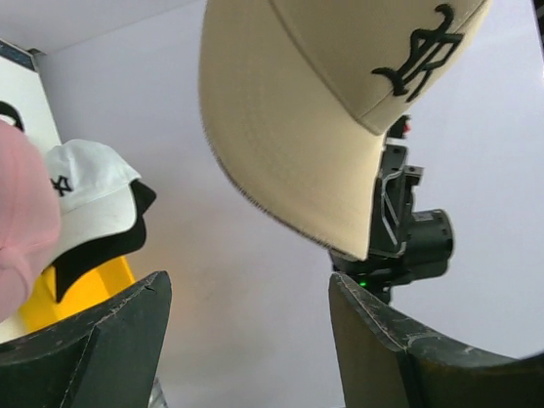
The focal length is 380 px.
**Which way does the tan hat near <307, 80> slide in the picture if it's pulled away from the pink hat near <8, 205>, left or right?
Options: left | right**
right

**Which way do you tap the pink hat near <8, 205>, left or right in this view, to close the gap between it and the tan hat near <307, 80>?
Options: right | left**
right

**Which of the pink hat near <8, 205> or the tan hat near <307, 80> would a wiper moving upward from the image's bottom border reach sooner?
Options: the tan hat | the pink hat**
the pink hat

**Scrolling through this picture from its lower end, which of the pink hat near <8, 205> or the tan hat near <307, 80> do you come across first?
Options: the pink hat | the tan hat**
the pink hat

